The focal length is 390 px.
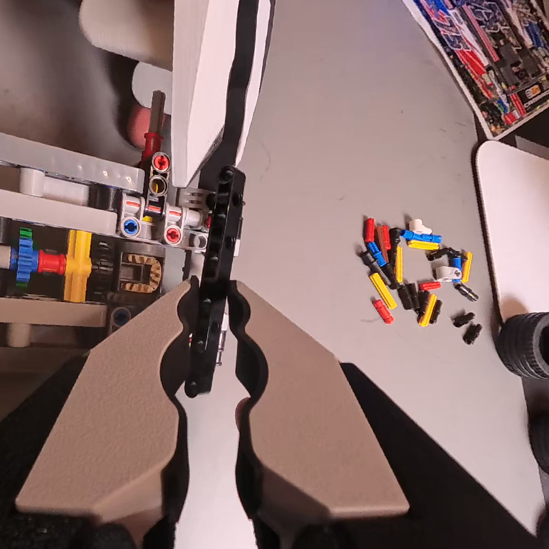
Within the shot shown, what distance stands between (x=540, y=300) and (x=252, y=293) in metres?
0.280

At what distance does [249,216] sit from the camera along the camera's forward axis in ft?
0.716

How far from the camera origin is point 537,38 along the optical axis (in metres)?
0.456

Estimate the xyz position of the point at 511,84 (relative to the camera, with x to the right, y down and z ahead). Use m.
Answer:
(0.199, -0.159, 0.402)

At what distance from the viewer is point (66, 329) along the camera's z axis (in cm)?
13.6

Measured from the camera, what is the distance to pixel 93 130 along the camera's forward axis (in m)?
0.189

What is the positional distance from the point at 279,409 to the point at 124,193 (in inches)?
3.87

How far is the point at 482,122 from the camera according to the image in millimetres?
359

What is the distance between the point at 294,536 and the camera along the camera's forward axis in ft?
0.223

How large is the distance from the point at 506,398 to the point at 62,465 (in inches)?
11.29

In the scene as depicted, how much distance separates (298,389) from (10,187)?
0.513 feet

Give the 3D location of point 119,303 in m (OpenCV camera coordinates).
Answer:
(-0.059, 0.012, 0.139)

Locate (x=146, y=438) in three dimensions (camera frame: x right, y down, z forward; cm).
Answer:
(-2.5, 3.2, 6.9)

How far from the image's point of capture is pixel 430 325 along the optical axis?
26.1 cm

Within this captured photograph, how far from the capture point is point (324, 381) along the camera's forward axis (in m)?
0.089

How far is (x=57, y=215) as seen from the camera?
12.3cm
